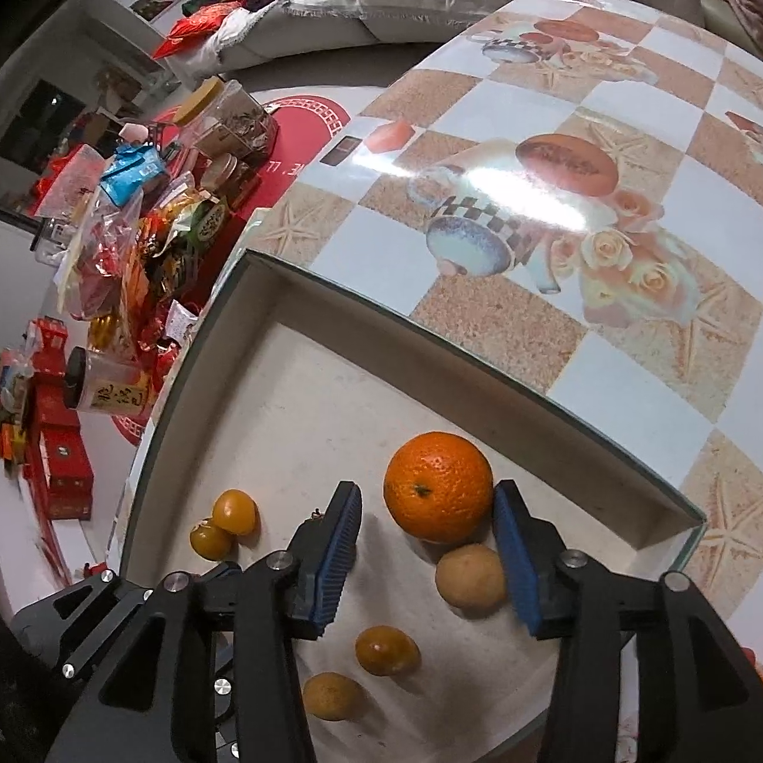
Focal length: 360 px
<question>Estimate depth: the small orange at column 438, row 478. Say it as you would aloud.</question>
<answer>One hundred millimetres.</answer>
<question>The small orange at column 438, row 478 less wide than 50 millimetres? Answer yes or no.</question>
<answer>Yes.</answer>
<question>Checking: how far is the brown fruit at column 386, row 650 from my camera right now? Say it as you would aloud.</question>
<answer>One hundred ten millimetres.</answer>
<question>How far is the small orange at column 438, row 478 to the brown fruit at column 386, row 650? Say it as you would aloud.</question>
<answer>Seventy-four millimetres.</answer>
